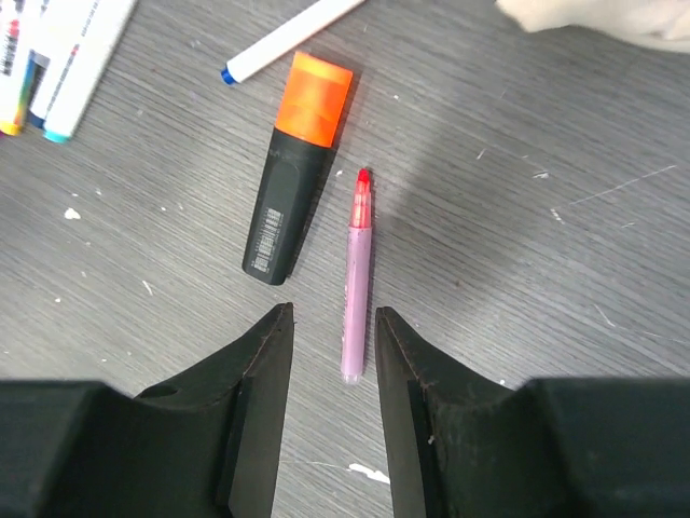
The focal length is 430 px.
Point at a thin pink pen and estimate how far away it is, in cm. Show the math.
Location: (358, 286)
Opposite edges: (352, 383), (364, 169)
Size in pixels = √((364 − 352)² + (383 − 169)²) = 214 px
Real size ≈ 10.6 cm
Distance from the camera = focal length × real size / size in pixels = 430 × 10.6 / 214 = 21.3 cm
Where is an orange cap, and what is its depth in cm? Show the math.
Location: (316, 97)
Opposite edges: (301, 139), (325, 61)
Size in pixels = √((325 − 301)² + (139 − 61)²) = 82 px
Real size ≈ 3.2 cm
Distance from the camera = focal length × real size / size in pixels = 430 × 3.2 / 82 = 16.8 cm
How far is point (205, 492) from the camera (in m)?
0.062
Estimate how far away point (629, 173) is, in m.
0.162
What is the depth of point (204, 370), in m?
0.088
